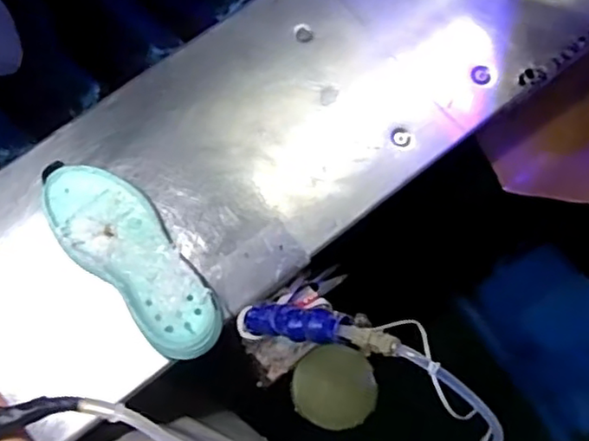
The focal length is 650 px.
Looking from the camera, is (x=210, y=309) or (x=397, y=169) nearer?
(x=210, y=309)

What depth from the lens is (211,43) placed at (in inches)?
24.36

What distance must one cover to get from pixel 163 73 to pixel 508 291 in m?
0.729

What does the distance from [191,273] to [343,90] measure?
0.228 metres

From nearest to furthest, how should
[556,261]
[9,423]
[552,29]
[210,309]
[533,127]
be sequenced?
[9,423] → [210,309] → [552,29] → [533,127] → [556,261]

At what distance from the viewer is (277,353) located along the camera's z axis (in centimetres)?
60.2

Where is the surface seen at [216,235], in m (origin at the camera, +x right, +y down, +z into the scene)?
(-0.071, 0.013, 0.571)

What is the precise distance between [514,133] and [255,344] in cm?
37.4

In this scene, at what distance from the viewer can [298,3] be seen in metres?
0.645

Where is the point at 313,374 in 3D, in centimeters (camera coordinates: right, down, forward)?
(1.4, 13.7, 58.0)

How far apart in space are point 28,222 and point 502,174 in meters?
0.514

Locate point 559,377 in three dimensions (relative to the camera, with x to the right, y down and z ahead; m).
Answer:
(0.411, 0.249, 1.090)

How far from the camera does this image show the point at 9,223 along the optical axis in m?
0.540

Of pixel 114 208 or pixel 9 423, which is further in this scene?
pixel 114 208

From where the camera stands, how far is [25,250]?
0.541 metres

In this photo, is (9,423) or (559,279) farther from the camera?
(559,279)

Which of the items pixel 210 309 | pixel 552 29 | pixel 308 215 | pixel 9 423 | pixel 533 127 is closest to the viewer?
pixel 9 423

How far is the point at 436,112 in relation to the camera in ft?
2.052

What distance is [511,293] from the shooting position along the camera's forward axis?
3.607 ft

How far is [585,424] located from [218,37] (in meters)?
0.879

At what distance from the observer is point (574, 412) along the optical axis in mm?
1100

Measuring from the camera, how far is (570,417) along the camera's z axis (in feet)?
3.614

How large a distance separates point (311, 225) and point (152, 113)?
18.0cm
